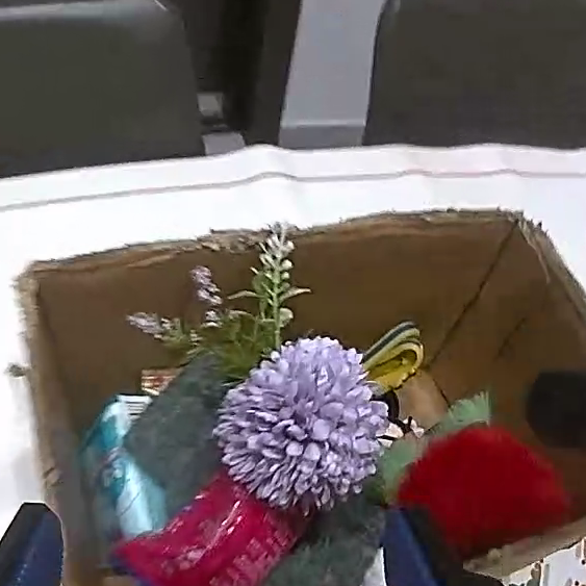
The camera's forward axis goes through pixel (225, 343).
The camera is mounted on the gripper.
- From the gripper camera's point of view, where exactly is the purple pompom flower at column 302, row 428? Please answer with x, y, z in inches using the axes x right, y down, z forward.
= (1.1, 1.0, 8.6)
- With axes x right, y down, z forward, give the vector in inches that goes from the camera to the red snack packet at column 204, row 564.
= (-0.3, 3.1, 9.0)
